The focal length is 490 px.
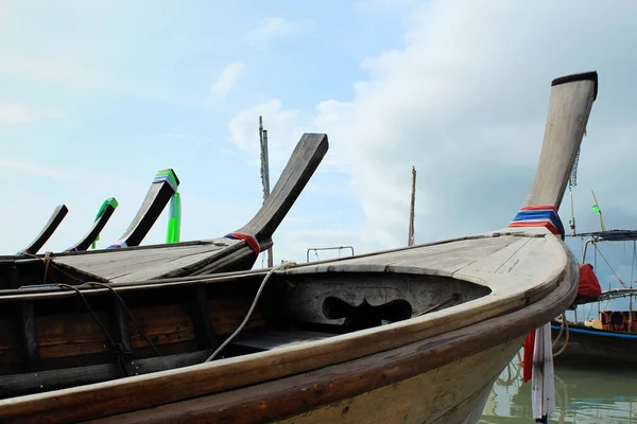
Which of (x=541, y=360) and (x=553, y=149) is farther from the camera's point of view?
(x=553, y=149)

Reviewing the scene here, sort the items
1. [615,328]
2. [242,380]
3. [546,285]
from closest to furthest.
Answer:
1. [242,380]
2. [546,285]
3. [615,328]

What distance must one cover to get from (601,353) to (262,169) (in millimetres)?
9522

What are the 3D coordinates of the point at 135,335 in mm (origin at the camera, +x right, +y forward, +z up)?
(-979, 2619, -661)

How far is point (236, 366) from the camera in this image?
1.04m

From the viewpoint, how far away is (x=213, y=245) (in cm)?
514

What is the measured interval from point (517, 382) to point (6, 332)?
10.4 m

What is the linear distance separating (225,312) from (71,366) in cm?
91

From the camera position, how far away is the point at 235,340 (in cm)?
276

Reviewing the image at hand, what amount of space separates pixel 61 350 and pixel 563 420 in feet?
24.7

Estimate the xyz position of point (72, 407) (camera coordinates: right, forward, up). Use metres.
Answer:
(-0.43, 0.87, -0.35)

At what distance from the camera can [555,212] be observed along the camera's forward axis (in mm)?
4676

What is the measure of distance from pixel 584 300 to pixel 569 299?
2.45m

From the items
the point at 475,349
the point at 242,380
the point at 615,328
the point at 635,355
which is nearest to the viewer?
the point at 242,380

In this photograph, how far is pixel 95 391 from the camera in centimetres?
88

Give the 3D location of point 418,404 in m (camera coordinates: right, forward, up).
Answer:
(0.31, 1.52, -0.60)

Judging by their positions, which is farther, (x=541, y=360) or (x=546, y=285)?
(x=541, y=360)

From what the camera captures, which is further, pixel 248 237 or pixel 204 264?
pixel 248 237

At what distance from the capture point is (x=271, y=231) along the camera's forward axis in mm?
5605

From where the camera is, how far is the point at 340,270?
115 inches

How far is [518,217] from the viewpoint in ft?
15.6

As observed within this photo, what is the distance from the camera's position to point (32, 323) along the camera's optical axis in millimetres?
2301

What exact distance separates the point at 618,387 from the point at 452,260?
31.6 feet
